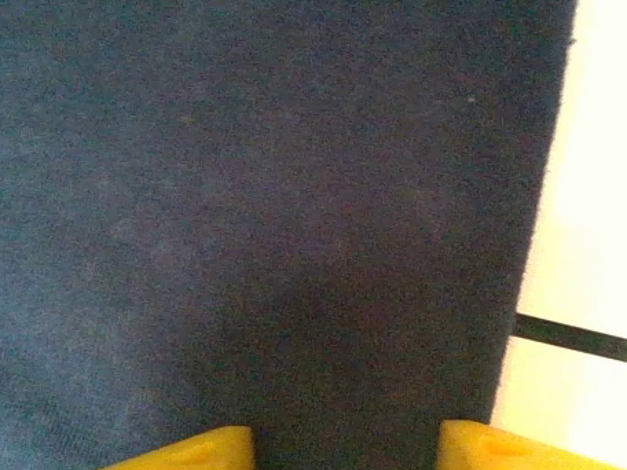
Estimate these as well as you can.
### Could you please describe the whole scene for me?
A dark, bluish-black piece of fabric fills most of the view. Along the right side there is a bright, pale surface crossed by a dark stripe, and two yellow gripper fingertips show at the bottom edge.

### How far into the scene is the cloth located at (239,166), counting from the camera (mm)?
Approx. 92 millimeters.

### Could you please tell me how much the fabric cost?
I'm sorry, but I can't tell the fabric's price from a photo.

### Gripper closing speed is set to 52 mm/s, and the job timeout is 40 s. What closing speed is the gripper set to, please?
52 mm/s

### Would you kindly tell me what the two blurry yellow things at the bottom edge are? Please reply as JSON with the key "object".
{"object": "gripper fingertips"}

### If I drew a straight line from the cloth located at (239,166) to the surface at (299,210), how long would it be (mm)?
Approx. 12 millimeters.

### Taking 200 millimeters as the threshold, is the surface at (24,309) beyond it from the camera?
No.

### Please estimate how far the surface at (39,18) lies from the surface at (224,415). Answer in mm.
Approx. 76 millimeters.

